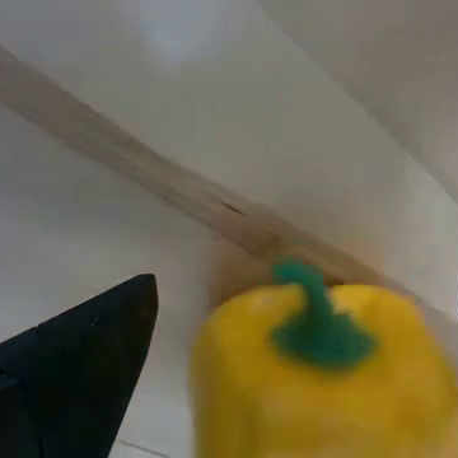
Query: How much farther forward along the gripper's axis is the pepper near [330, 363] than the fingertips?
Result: It's 0.7 cm.
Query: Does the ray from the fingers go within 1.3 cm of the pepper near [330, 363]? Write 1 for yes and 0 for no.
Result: 0
